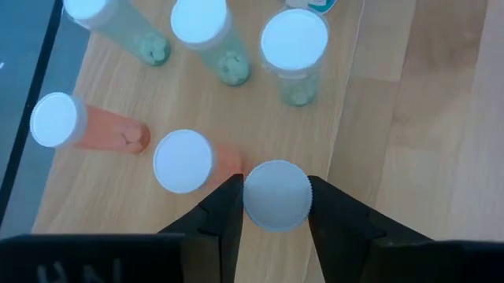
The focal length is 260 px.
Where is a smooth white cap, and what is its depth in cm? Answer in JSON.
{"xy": [58, 120], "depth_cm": 11.8}
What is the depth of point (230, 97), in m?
0.167
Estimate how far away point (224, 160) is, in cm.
14.9
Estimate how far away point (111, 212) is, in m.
0.175
